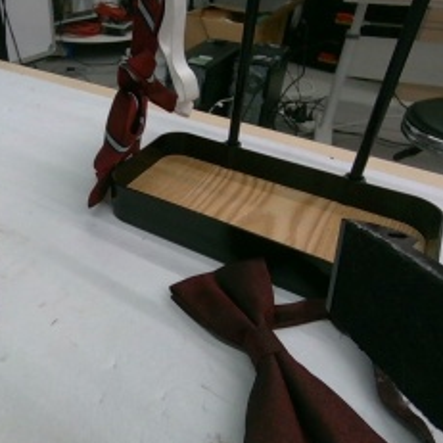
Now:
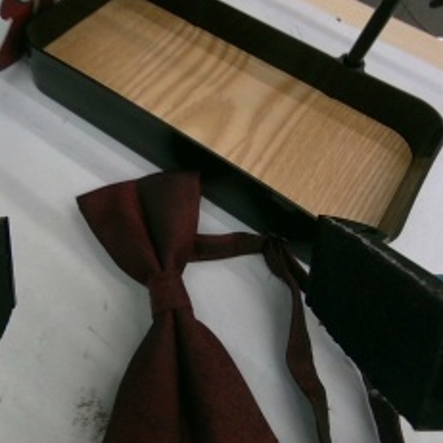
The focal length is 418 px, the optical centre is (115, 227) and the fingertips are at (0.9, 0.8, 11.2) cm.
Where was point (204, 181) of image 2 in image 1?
[268, 267]
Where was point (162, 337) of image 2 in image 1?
[271, 373]
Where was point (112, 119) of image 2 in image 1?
[184, 231]
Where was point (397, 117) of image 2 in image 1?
[402, 213]
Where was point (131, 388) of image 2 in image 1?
[256, 417]
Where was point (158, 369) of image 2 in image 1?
[275, 397]
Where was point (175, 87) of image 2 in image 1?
[225, 207]
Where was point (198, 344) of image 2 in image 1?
[303, 376]
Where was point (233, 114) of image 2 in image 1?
[274, 221]
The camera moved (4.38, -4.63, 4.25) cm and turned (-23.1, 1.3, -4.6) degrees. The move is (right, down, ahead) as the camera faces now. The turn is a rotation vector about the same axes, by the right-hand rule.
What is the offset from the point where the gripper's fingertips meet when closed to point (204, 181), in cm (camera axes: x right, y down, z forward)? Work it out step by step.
In image 1: (268, 267)
Lens distortion: small
Corrected for the turn = (268, 267) rotated by (23.1, -1.3, 4.6) degrees = (266, 107)
Shift in y = 107 - 181 = -74 px
Pixels from centre = 107 - 227 = -120 px
Depth = (focal length * move down - pixels from centre * move ahead) / shift = (418 * (-4.63) - (-120) * 4.25) / (-74) = (-1935.34 - (-510)) / (-74) = -1425.34 / (-74) = 19.3 cm
Right of the camera = (x - centre x) * depth / focal length = (204 - 115) * 19.3 / 418 = 4.1 cm
Down from the camera = (y - centre y) * depth / focal length = (181 - 227) * 19.3 / 418 = -2.1 cm
Offset = (right, down, depth) - fingertips = (4.1, -2.1, 19.3) - (0.9, 0.8, 11.2) = (3.2, -2.9, 8.1) cm
Between the fingers? no
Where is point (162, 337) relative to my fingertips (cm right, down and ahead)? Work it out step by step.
In image 1: (271, 373)
Lens distortion: small
Corrected for the turn = (271, 373) rotated by (23.1, -1.3, 4.6) degrees = (247, 209)
Shift in y = 209 - 337 = -128 px
Pixels from centre = 209 - 227 = -18 px
Depth = (focal length * move down - pixels from centre * move ahead) / shift = (418 * (-4.63) - (-18) * 4.25) / (-128) = (-1935.34 - (-76.5)) / (-128) = -1858.84 / (-128) = 14.5 cm
Right of the camera = (x - centre x) * depth / focal length = (162 - 115) * 14.5 / 418 = 1.6 cm
Down from the camera = (y - centre y) * depth / focal length = (337 - 227) * 14.5 / 418 = 3.8 cm
Offset = (right, down, depth) - fingertips = (1.6, 3.8, 14.5) - (0.9, 0.8, 11.2) = (0.7, 3.0, 3.3) cm
Between the fingers? no
